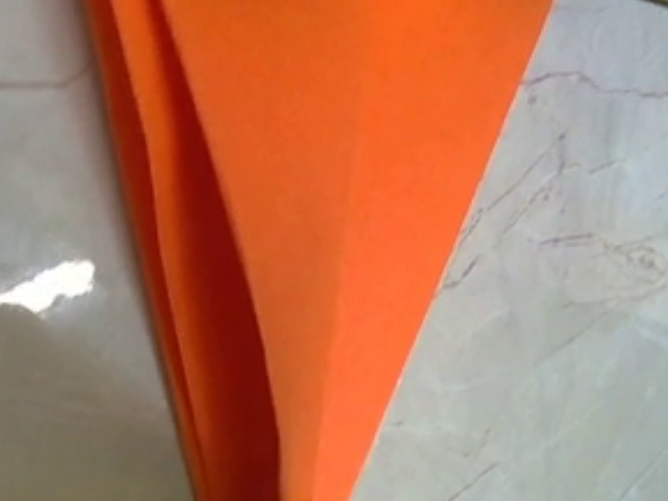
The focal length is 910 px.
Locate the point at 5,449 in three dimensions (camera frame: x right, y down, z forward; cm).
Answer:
(-2.6, 1.6, 7.1)

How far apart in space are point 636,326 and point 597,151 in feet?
0.147

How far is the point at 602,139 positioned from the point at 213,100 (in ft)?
0.275

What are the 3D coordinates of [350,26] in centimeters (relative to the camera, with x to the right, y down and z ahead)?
(0.1, -2.1, 8.5)

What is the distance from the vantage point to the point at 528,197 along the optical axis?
12.7cm

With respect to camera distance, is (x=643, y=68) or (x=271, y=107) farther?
(x=643, y=68)

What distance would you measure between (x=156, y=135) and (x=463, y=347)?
0.064 m

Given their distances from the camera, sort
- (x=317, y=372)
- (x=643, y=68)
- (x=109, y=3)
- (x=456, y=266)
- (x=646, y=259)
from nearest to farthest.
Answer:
(x=109, y=3), (x=317, y=372), (x=456, y=266), (x=643, y=68), (x=646, y=259)

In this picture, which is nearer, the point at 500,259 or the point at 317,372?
the point at 317,372

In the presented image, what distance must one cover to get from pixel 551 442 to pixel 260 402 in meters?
0.079

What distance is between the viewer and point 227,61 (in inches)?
2.92

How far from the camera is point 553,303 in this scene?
142mm

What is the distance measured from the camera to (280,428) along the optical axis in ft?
0.301

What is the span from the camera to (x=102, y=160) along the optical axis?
7.1cm

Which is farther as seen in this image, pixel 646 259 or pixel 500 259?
pixel 646 259

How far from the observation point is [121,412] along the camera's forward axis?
79 mm

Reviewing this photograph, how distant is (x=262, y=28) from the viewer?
0.250ft

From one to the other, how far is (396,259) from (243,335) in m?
0.025

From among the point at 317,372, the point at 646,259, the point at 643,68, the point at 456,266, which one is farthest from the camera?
the point at 646,259

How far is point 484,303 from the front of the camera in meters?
0.125

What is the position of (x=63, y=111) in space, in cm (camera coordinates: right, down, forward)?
(-2.1, -1.1, 6.7)

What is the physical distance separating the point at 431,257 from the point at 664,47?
0.223 ft

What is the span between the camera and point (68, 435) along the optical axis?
0.075 m
